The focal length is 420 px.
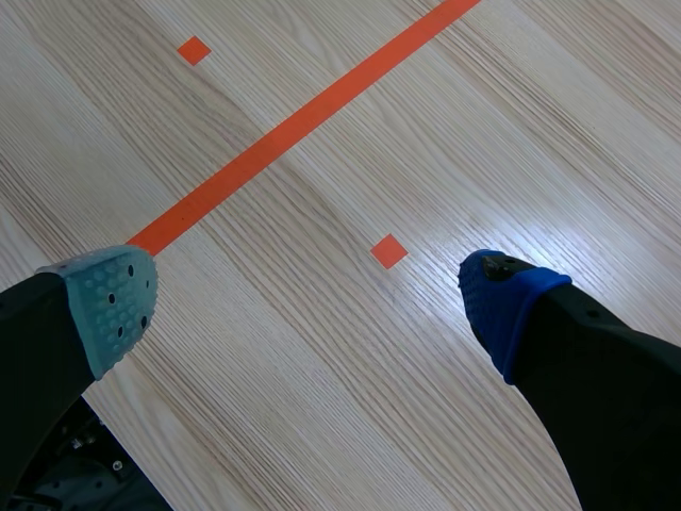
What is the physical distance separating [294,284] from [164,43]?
218 mm

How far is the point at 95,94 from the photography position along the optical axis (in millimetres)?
308

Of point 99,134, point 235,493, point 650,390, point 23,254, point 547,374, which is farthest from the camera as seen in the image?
point 99,134

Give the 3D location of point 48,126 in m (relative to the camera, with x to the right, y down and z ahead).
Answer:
(-0.217, -0.092, 0.299)

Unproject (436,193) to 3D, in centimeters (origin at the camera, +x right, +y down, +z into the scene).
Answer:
(6.7, -4.5, 31.3)

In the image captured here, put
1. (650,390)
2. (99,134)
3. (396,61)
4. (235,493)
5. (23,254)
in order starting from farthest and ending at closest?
(396,61) > (99,134) > (23,254) > (235,493) > (650,390)

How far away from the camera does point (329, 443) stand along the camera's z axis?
26.3cm

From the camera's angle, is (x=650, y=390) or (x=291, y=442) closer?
(x=650, y=390)

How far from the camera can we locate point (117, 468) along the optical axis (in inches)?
9.87

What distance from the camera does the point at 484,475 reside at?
0.27 m

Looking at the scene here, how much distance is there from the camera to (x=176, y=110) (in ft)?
1.02

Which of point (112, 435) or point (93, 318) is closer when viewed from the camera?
point (93, 318)

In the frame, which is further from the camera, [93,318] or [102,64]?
[102,64]

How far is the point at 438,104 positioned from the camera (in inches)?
13.06

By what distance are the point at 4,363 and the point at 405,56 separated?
341 mm

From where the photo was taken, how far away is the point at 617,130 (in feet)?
1.12

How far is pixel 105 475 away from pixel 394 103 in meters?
0.32

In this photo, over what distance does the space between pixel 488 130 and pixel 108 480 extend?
14.10 inches

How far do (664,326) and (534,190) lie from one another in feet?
0.45

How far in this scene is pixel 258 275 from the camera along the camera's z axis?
0.938 feet

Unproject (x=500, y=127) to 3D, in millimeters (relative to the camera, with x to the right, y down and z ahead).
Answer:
(123, -101, 332)

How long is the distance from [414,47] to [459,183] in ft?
0.41

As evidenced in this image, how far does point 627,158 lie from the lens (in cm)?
33.5
